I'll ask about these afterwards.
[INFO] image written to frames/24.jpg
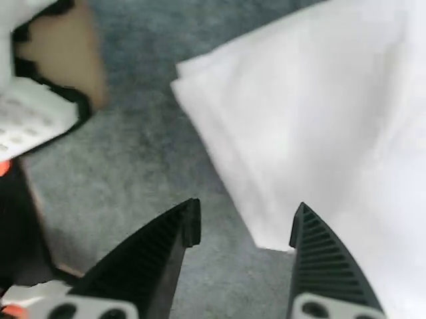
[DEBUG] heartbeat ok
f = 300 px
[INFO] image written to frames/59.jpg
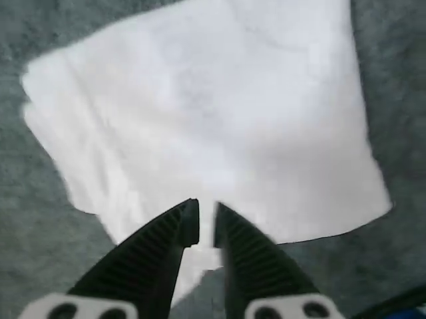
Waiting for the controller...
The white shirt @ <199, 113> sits 17.7cm from the camera.
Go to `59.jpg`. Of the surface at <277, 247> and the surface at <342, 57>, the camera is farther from the surface at <342, 57>.
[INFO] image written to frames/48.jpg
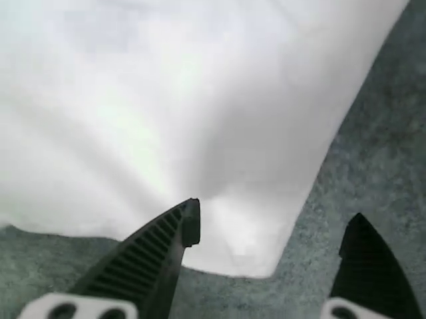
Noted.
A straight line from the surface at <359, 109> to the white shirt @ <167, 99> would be 8.2cm long.
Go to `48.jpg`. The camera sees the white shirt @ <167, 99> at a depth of 12.6cm.
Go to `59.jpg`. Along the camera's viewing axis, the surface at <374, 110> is 18.3cm out.
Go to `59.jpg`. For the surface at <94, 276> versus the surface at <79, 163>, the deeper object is the surface at <79, 163>.
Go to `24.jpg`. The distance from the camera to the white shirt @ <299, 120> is 15.0cm.
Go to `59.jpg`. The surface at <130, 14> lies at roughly 15.9cm from the camera.
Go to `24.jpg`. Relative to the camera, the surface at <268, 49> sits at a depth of 13.3cm.
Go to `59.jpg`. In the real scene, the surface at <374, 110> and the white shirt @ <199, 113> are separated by 10.6cm, point to point.
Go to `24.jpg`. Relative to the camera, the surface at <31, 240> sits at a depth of 21.0cm.
